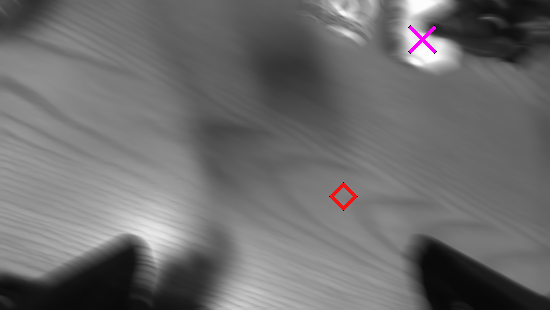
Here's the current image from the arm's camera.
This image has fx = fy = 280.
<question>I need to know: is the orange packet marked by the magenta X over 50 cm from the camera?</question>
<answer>no</answer>
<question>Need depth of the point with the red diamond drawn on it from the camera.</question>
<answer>I'd estimate 30.5 cm.</answer>
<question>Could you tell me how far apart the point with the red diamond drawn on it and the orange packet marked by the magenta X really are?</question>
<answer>It's about 18.2 cm.</answer>
